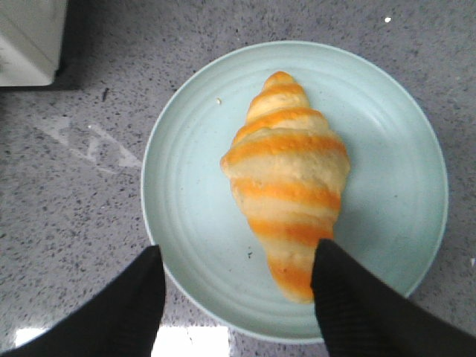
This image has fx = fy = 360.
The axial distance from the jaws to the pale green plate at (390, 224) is 12.6 centimeters.
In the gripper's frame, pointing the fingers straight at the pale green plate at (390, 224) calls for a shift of 10.6 centimeters right and 5.4 centimeters down.
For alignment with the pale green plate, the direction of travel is right.
